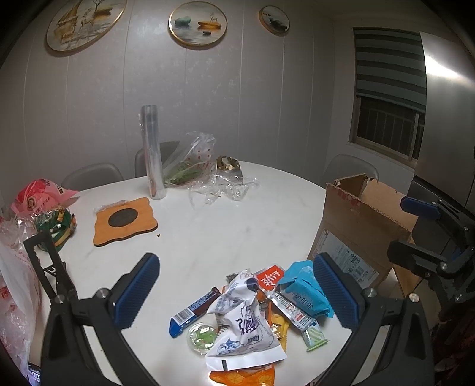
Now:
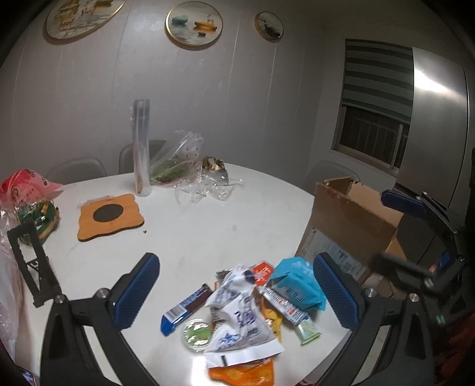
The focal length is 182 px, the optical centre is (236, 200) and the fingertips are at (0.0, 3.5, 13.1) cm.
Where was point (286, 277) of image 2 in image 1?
[294, 282]
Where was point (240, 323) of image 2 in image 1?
[241, 330]
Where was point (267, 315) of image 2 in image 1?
[273, 320]
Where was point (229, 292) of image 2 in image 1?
[232, 299]
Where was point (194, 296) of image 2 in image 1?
[203, 300]
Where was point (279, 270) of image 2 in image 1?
[288, 274]
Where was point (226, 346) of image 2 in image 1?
[226, 351]
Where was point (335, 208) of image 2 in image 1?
[346, 210]
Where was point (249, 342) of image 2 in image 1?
[249, 348]
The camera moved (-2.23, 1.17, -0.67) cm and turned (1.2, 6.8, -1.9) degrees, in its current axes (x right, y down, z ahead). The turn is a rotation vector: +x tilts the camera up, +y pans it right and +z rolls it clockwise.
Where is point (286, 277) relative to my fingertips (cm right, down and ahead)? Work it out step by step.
Match in image 1: (294, 282)
Lens distortion: large, but it mostly cancels out here
With the camera's turn undone = (294, 282) rotated by (-1.2, -6.8, 1.9) degrees = (269, 286)
Parallax in x = 269 - 286 = -17 px
Pixels from centre = 269 - 236 = 33 px
Depth = (focal length * move right - pixels from centre * move ahead) / parallax = (182 * (-2.23) - 33 * (-0.67)) / (-17) = (-405.86 - (-22.11)) / (-17) = -383.75 / (-17) = 22.6 cm
Right of the camera ≈ 6.9 cm
Down from the camera ≈ 10.4 cm
Offset = (right, down, depth) - fingertips = (6.9, 10.4, 22.6) - (0.0, 3.5, 13.1) = (6.9, 6.9, 9.5) cm
Between the fingers? no
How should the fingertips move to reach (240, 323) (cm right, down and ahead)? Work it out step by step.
Match in image 1: (241, 330)
Lens distortion: large, but it mostly cancels out here
With the camera's turn undone = (241, 330) rotated by (-1.2, -6.8, 1.9) degrees = (215, 336)
Parallax in x = 215 - 240 = -25 px
Pixels from centre = 215 - 236 = -21 px
Depth = (focal length * move right - pixels from centre * move ahead) / parallax = (182 * (-2.23) - (-21) * (-0.67)) / (-25) = (-405.86 - 14.07) / (-25) = -419.93 / (-25) = 16.8 cm
Right of the camera ≈ 0.5 cm
Down from the camera ≈ 13.6 cm
Offset = (right, down, depth) - fingertips = (0.5, 13.6, 16.8) - (0.0, 3.5, 13.1) = (0.5, 10.1, 3.7) cm
Between the fingers? no
